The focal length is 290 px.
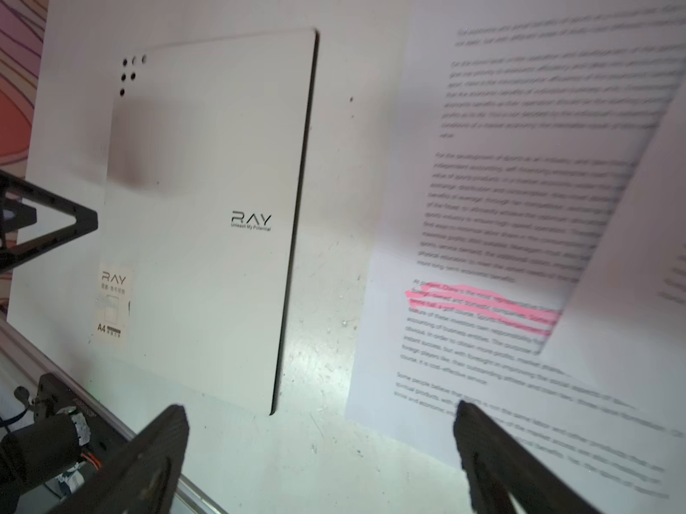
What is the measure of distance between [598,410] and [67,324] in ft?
1.771

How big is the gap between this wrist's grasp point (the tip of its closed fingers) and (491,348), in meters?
0.143

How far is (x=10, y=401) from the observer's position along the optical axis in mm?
397

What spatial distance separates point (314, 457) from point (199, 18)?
40.2 centimetres

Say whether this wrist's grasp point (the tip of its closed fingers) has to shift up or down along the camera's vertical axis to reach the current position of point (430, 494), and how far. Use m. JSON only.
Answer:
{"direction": "down", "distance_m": 0.103}

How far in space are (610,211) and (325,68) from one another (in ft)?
0.690

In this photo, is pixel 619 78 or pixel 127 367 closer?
pixel 619 78

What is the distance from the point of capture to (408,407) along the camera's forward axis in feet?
0.683

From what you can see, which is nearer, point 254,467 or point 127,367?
point 254,467

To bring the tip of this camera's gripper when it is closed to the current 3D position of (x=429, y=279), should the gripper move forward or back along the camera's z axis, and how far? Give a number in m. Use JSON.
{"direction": "forward", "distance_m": 0.110}

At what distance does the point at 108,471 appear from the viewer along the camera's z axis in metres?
0.063

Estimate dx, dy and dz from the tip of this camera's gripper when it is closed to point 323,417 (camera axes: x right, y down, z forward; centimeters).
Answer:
(-0.7, 7.0, 13.6)

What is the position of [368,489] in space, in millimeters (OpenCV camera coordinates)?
(18, 164, 219)

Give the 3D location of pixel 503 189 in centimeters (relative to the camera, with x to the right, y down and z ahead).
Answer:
(9.9, -3.9, 19.1)

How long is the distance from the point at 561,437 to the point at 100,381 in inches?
17.83

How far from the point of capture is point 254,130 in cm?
25.3

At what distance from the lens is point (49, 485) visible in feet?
1.177

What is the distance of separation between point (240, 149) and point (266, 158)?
0.031 meters

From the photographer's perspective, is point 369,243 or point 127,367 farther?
point 127,367

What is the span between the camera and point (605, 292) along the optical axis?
176 mm

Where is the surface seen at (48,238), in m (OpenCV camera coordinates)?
(-0.212, -0.013, 0.188)

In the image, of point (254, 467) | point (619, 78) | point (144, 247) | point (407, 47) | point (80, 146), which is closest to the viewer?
point (619, 78)

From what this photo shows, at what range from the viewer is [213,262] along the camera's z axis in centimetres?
26.7

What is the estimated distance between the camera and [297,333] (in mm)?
238

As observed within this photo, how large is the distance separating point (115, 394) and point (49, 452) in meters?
0.080

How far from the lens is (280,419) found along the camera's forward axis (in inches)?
9.60

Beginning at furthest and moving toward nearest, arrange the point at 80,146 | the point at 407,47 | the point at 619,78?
the point at 80,146 → the point at 407,47 → the point at 619,78
